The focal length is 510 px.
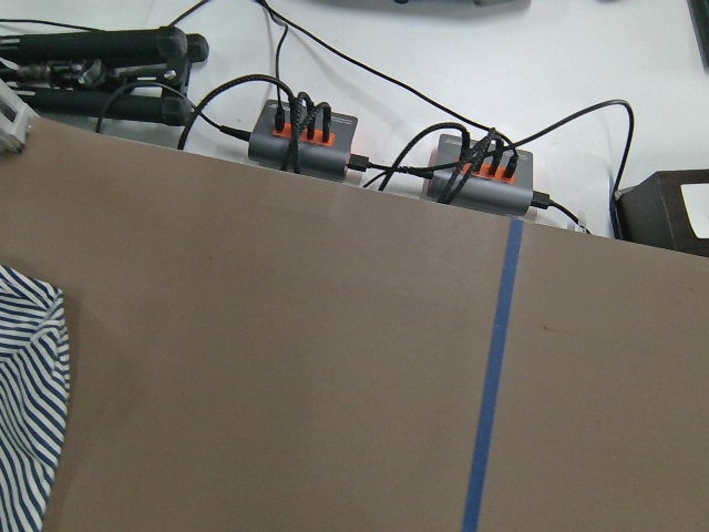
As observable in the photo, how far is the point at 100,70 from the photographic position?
1.586ft

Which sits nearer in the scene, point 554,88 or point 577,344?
point 577,344

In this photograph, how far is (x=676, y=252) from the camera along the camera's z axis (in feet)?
1.264

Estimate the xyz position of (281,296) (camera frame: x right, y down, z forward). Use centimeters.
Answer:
(-5.3, 2.3, 36.6)

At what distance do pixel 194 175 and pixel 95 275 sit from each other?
0.101m

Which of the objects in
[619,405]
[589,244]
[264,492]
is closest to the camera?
[264,492]

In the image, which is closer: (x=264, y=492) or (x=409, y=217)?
(x=264, y=492)

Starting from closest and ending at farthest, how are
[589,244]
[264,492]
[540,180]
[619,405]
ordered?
[264,492]
[619,405]
[589,244]
[540,180]

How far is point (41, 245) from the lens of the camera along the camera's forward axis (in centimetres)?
37.0

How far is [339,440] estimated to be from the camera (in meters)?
0.341

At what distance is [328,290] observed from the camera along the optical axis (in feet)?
1.208

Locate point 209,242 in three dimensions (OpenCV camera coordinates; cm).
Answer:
(-10.7, -1.6, 37.5)

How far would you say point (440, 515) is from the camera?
0.331 meters

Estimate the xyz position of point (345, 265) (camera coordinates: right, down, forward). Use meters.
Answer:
(-0.008, 0.001, 0.374)

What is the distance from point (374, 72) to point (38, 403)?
0.422m

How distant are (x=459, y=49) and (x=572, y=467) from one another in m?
0.422

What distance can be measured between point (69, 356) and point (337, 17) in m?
0.427

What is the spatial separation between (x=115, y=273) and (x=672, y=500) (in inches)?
16.23

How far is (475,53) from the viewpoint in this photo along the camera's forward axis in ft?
1.802

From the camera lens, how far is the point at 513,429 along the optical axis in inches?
13.67

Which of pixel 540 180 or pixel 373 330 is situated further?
pixel 540 180

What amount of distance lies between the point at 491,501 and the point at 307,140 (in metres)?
0.334

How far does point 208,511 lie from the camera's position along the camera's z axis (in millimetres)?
327
